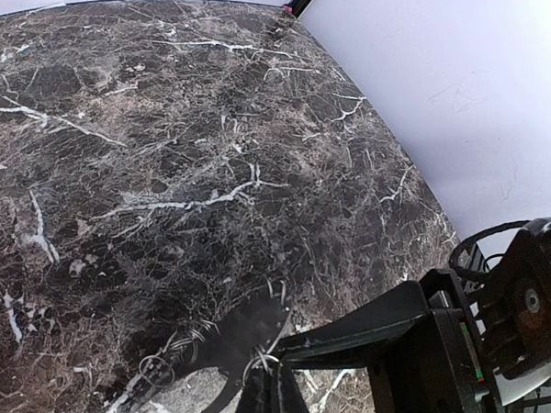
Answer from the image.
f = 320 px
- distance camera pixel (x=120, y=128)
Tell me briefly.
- Roughly 29.5cm from the viewpoint.
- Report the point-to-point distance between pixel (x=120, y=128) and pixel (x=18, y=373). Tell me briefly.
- My estimate is 25.1cm.
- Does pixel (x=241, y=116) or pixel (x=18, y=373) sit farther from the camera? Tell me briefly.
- Pixel (x=241, y=116) is further.
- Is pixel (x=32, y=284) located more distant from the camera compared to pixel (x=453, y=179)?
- nope
